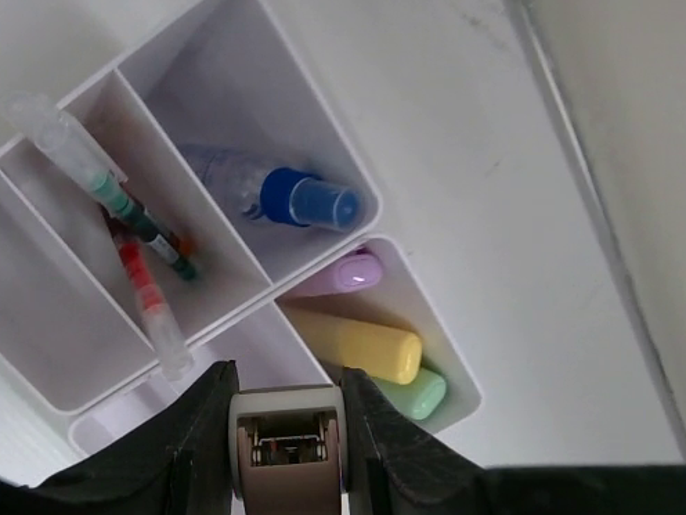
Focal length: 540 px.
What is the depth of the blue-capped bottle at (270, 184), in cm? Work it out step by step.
True size ≈ 2.6 cm
Edge pixels: (263, 221), (275, 159)
Apparent size = √((275 − 263)² + (221 − 159)²) = 63 px
Depth = focal length × true size ÷ apparent size = 540 × 2.6 ÷ 63 = 22.3 cm
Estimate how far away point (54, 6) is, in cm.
26.4
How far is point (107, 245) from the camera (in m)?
0.284
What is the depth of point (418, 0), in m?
0.346
